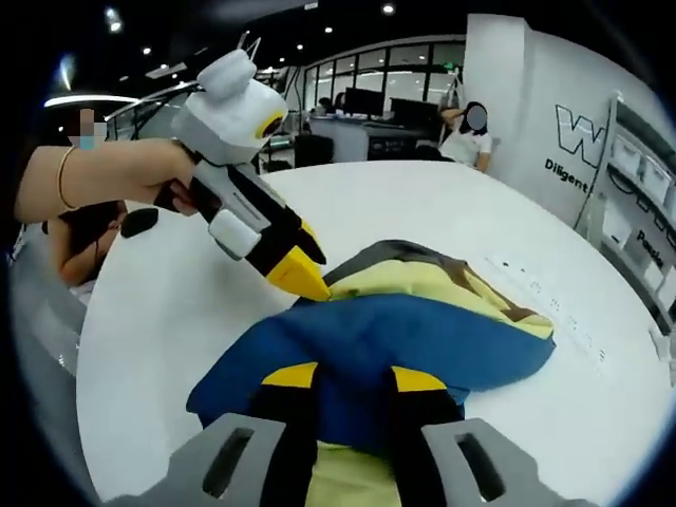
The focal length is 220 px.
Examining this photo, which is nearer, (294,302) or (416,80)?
(294,302)

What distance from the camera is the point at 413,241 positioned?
289 mm

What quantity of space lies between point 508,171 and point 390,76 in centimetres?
283.0

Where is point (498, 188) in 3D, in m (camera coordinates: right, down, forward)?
(0.509, -0.264, 0.614)

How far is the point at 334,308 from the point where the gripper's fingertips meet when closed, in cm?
3.6

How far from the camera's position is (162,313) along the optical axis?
0.536 feet

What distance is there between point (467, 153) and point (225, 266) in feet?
6.489

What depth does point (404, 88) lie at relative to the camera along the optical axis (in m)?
2.827

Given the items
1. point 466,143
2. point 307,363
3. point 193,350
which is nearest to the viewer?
point 307,363

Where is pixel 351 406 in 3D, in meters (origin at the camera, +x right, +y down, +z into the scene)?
(0.001, 0.073, 0.100)

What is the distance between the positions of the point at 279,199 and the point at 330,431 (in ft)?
0.594

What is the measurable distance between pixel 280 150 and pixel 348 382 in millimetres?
4323

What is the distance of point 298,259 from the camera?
0.150 m

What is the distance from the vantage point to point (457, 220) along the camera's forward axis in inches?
14.13

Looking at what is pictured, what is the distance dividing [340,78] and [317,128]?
123.88 inches

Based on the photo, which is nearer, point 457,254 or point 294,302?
point 294,302

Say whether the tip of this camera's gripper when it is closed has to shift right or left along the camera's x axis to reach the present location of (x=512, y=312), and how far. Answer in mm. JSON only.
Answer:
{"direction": "right", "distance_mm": 162}

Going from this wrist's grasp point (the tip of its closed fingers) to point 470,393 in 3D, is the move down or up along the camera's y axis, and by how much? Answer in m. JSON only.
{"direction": "down", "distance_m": 0.042}

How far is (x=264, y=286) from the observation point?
0.681ft

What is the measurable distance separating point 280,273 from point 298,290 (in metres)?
0.019

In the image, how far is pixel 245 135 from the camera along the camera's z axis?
0.119 meters

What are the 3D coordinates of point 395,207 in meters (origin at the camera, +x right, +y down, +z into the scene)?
(0.078, -0.099, 0.368)

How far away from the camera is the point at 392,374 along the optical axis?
0.330ft

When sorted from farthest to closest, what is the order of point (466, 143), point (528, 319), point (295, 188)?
point (466, 143)
point (295, 188)
point (528, 319)

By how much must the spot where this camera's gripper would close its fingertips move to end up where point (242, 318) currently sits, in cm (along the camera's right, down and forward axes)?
(-10.6, -0.9, 4.8)

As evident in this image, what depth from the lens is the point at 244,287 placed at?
0.204 metres

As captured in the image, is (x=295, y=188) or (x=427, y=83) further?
(x=427, y=83)
